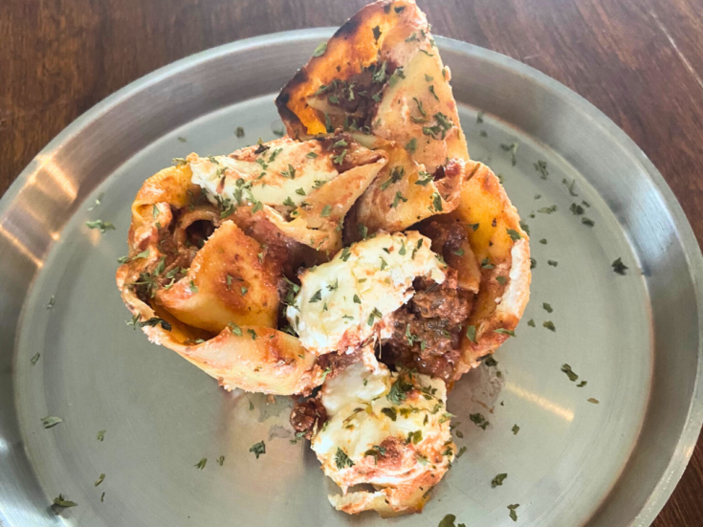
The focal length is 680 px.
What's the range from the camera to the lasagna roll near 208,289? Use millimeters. 228 mm
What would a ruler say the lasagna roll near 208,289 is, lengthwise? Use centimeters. 8.5 cm
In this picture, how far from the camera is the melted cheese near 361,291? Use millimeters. 232 mm
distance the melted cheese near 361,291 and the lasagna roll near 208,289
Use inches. 2.0 in
